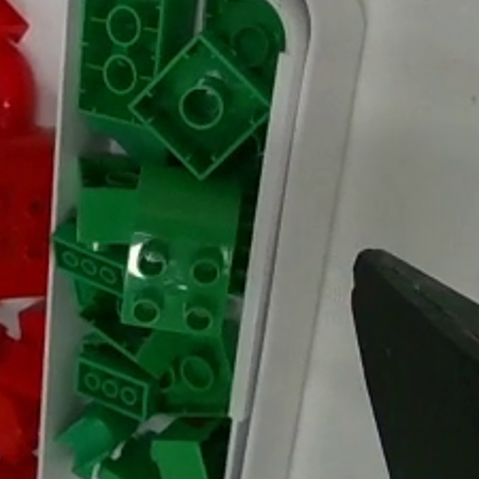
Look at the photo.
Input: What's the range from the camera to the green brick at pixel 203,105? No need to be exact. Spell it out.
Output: Ten inches
